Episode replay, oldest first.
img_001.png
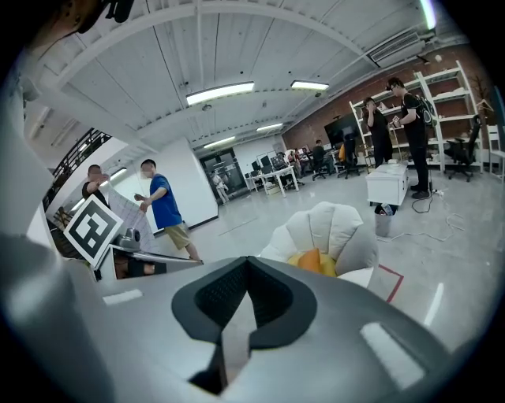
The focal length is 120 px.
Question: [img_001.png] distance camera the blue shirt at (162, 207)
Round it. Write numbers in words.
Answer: Four feet

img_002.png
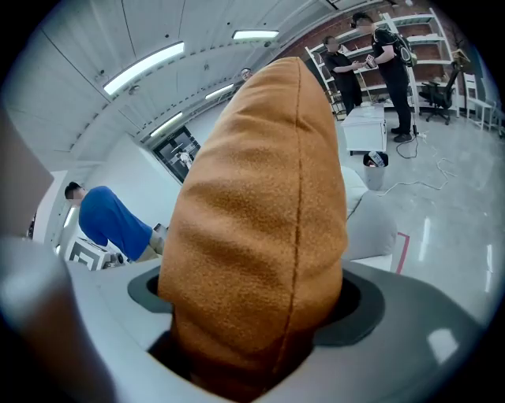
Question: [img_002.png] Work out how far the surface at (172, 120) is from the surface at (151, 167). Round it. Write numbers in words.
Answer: Six feet

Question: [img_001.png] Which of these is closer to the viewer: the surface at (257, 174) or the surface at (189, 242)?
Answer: The surface at (189, 242)

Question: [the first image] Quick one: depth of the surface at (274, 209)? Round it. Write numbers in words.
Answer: Nine feet

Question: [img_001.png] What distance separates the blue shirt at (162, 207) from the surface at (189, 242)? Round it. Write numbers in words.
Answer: Two feet

